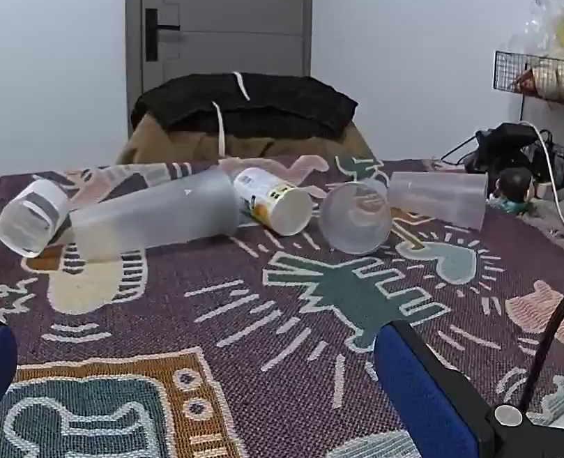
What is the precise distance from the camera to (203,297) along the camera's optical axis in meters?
0.406

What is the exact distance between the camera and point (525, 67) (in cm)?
86.2

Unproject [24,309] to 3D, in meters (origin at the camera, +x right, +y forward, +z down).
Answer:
(-0.234, 0.343, 0.080)

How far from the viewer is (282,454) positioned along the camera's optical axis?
0.248 meters

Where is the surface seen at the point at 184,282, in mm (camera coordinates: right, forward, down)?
(-98, 426, 55)

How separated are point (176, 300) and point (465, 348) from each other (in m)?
0.275

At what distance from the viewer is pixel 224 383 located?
11.83 inches

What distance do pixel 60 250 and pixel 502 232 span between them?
2.024 feet

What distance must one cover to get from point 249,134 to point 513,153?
57.3cm

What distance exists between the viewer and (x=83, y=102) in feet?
5.432

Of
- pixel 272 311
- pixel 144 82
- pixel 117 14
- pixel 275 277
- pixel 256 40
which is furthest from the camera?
pixel 256 40

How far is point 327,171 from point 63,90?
1.391m

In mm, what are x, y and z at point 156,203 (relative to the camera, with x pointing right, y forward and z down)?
(-139, 463, -28)

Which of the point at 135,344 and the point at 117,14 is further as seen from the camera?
the point at 117,14

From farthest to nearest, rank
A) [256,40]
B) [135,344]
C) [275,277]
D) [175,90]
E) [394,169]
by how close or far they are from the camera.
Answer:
[256,40], [175,90], [394,169], [275,277], [135,344]

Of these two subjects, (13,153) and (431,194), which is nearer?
(431,194)

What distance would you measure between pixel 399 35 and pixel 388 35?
2.52 inches

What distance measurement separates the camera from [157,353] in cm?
32.3

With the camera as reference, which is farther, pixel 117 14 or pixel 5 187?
pixel 117 14

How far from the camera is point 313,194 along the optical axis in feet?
2.306

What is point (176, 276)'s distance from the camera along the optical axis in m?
0.437

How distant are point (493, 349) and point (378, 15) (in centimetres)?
146.9

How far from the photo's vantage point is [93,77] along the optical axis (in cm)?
163.1
